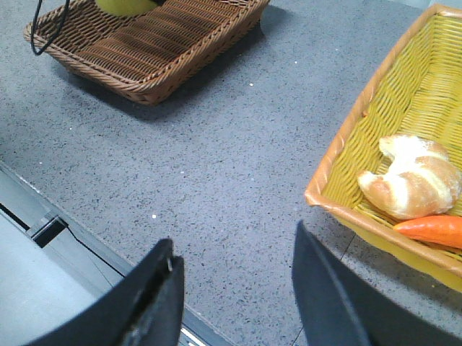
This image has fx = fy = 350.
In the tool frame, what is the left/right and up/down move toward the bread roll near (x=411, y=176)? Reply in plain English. It's 158 millimetres right and 51 millimetres down in the gripper's frame.
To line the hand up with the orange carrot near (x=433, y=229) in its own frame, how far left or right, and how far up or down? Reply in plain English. Go 170 millimetres right and 88 millimetres down.
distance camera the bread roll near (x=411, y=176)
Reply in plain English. Somewhere near 319 millimetres.
